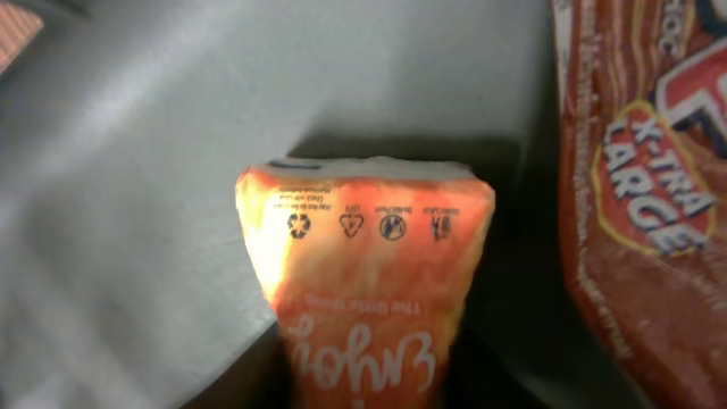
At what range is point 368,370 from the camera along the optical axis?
66 mm

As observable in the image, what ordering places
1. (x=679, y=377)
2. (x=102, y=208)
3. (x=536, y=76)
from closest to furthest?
(x=679, y=377), (x=536, y=76), (x=102, y=208)

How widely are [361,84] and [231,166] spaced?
4.1cm

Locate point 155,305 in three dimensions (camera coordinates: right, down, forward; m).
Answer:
(-0.064, 0.030, 0.110)

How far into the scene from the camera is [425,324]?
2.57 inches

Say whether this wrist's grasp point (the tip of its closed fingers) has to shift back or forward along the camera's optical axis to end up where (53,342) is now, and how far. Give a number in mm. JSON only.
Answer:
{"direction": "forward", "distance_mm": 24}

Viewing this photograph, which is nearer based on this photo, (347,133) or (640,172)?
(640,172)

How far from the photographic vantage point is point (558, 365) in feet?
0.302

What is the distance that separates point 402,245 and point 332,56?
5.3 cm

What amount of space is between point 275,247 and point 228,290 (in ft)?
0.152

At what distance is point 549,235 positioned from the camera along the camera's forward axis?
8.8 cm

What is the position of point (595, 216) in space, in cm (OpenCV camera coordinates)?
(4.2, 0.2, 6.7)

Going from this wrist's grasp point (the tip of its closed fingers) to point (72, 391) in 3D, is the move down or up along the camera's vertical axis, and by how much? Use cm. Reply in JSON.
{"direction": "down", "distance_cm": 2.8}

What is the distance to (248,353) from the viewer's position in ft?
0.233

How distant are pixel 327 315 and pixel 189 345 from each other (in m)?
0.068

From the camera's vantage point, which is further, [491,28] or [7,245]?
[7,245]

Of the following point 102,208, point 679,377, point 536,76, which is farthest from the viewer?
point 102,208

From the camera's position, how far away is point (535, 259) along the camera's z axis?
0.294 feet

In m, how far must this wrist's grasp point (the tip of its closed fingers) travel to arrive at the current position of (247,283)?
0.036

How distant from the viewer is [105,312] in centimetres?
11.4

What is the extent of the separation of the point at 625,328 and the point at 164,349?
0.120m

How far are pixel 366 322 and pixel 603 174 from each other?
1.99 inches

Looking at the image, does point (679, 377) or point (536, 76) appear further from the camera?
point (536, 76)

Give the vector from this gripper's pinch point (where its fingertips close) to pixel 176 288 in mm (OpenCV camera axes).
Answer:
(-55, -9, 13)

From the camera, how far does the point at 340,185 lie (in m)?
0.067

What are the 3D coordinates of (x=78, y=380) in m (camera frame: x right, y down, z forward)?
(-0.094, 0.057, 0.119)

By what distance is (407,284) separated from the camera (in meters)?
0.065
